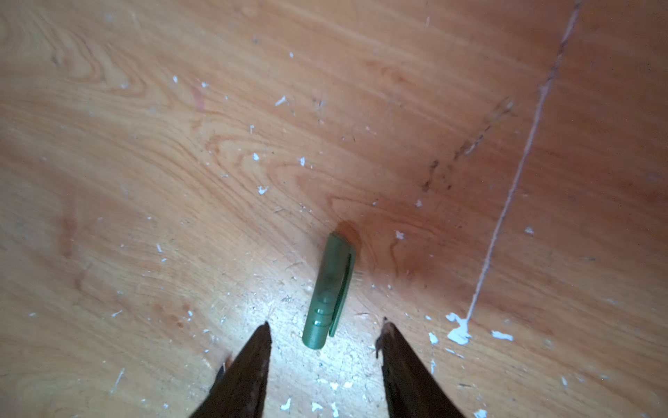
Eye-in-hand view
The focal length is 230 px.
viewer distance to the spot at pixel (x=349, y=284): 13.1 centimetres
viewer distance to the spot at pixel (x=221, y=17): 13.0 centimetres
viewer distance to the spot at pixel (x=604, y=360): 11.7 centimetres
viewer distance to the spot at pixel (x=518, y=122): 11.5 centimetres
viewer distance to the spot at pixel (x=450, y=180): 12.1 centimetres
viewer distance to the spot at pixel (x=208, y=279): 14.2 centimetres
